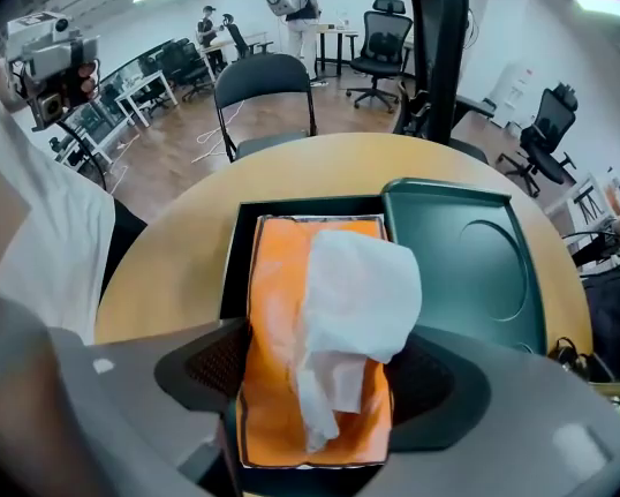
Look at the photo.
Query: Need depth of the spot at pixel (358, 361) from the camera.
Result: About 8.3 cm.
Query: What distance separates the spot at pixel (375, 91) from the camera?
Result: About 153.3 cm.
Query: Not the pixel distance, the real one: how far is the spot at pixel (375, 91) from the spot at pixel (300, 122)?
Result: About 101.1 cm.
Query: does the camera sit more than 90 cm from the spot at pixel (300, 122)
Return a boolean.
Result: True
